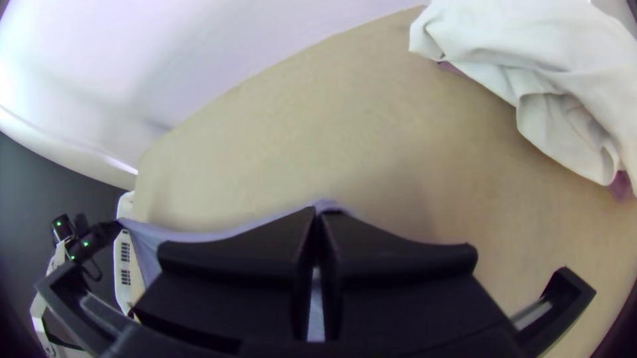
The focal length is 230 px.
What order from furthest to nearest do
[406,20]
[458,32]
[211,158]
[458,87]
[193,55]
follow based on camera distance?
[193,55]
[211,158]
[406,20]
[458,87]
[458,32]

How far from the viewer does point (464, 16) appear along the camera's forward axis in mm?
115

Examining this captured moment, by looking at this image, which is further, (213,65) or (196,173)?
(213,65)

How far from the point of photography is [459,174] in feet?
0.54

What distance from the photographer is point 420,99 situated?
0.20 metres

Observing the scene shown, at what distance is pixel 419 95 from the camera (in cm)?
20.4

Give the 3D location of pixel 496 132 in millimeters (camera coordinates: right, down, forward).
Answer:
(154, -17, 153)

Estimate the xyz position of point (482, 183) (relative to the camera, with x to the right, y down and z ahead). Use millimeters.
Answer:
(134, 26, 150)

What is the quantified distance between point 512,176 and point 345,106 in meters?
0.18

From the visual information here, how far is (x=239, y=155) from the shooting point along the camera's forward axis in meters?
0.32

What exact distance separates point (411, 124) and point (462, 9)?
11.6 centimetres

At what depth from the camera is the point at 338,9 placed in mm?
335

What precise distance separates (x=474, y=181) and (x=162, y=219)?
554 millimetres

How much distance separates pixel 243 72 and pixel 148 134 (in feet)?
1.67

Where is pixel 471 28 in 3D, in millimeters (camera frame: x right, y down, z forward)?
(104, -85, 112)

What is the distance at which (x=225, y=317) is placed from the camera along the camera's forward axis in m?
0.03

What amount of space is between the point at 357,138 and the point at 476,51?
0.458 feet

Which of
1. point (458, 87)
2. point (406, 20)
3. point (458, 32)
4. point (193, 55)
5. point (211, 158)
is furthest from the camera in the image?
point (193, 55)

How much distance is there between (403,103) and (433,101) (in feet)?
0.10

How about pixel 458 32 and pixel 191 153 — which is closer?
pixel 458 32

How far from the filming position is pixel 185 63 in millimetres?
416

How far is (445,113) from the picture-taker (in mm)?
185
